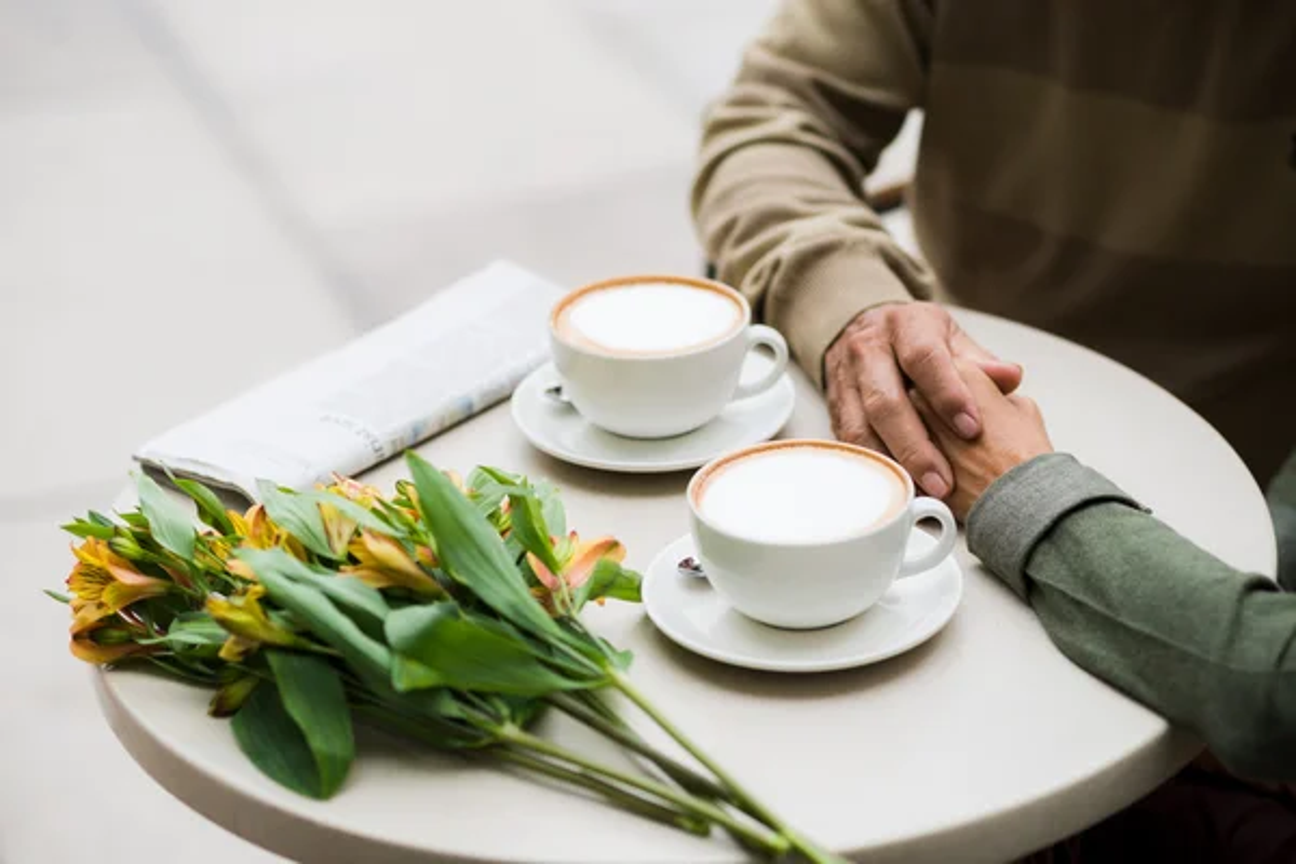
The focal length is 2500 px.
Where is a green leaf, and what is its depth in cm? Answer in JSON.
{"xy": [469, 653], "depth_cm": 112.2}
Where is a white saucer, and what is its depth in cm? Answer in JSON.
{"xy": [800, 646], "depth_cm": 122.0}
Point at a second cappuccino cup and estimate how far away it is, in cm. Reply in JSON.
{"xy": [811, 530], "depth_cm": 121.1}
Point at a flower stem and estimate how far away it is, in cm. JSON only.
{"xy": [653, 789], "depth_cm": 111.4}
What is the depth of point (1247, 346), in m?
1.800
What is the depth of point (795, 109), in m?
1.820
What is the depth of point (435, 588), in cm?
115.3
